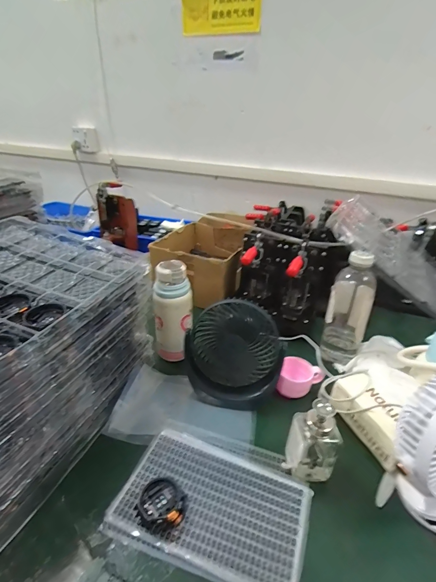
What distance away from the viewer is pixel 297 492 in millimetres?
422

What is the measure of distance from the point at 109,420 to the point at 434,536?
1.539 feet

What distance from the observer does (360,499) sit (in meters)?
0.43

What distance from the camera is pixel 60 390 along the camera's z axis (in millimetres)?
399

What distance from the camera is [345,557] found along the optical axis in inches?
14.69

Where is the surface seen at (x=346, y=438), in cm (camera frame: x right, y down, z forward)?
(20.7, 23.8, 51.0)

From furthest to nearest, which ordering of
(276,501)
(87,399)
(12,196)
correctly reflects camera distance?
(12,196) → (87,399) → (276,501)

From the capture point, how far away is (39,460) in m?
0.40

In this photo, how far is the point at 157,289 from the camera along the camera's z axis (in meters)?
0.57

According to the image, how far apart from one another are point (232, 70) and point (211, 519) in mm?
1159

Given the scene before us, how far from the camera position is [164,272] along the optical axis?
0.56 meters

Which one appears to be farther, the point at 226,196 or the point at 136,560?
the point at 226,196

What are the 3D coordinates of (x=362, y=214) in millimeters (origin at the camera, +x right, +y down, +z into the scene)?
(353, -187, 776)

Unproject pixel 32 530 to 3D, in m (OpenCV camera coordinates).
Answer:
(-0.221, 0.284, 0.377)

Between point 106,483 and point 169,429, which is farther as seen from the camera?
point 169,429

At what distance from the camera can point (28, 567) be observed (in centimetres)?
34.7

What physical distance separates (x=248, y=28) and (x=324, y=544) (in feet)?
3.91

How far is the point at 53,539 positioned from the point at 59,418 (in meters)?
0.13

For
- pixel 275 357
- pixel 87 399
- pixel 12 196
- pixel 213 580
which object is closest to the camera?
pixel 213 580

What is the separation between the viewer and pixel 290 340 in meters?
0.72

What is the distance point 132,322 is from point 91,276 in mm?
100

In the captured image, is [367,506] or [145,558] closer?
[145,558]

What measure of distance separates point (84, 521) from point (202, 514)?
0.14 metres
